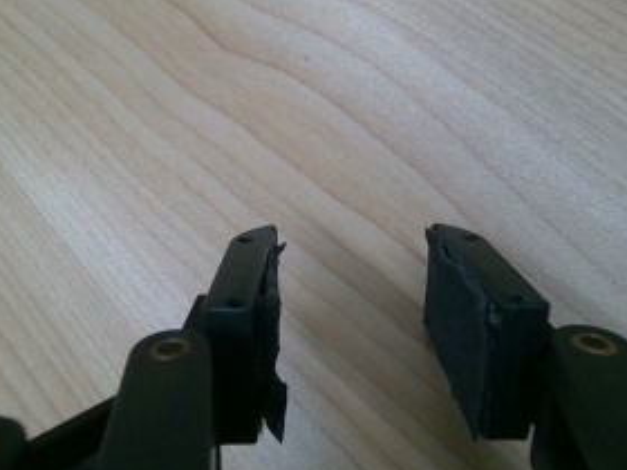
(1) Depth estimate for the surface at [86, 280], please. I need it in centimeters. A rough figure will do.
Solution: 13 cm.
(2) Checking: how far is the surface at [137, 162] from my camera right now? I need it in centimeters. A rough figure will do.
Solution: 13 cm.
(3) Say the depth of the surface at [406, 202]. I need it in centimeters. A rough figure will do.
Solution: 12 cm.
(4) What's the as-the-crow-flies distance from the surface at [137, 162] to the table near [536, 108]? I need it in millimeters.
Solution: 105 mm.
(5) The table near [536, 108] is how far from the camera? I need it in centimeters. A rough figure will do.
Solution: 12 cm.
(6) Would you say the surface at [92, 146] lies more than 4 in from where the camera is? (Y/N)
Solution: Y.
